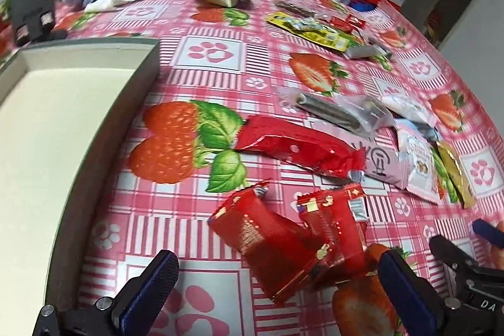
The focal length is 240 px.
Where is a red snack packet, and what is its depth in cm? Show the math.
Position in the image: (318, 151)
Edge pixels: (240, 128), (364, 165)
Size in pixels = √((364 − 240)² + (165 − 128)²) = 129 px
Physical size ≈ 9.3 cm
Depth = focal length × physical size ÷ size in pixels = 240 × 9.3 ÷ 129 = 17.3 cm
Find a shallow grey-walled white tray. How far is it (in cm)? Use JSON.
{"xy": [80, 127], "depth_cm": 13.0}
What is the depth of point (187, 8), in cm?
26.4
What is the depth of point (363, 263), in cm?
12.1
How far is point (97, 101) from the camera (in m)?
0.146
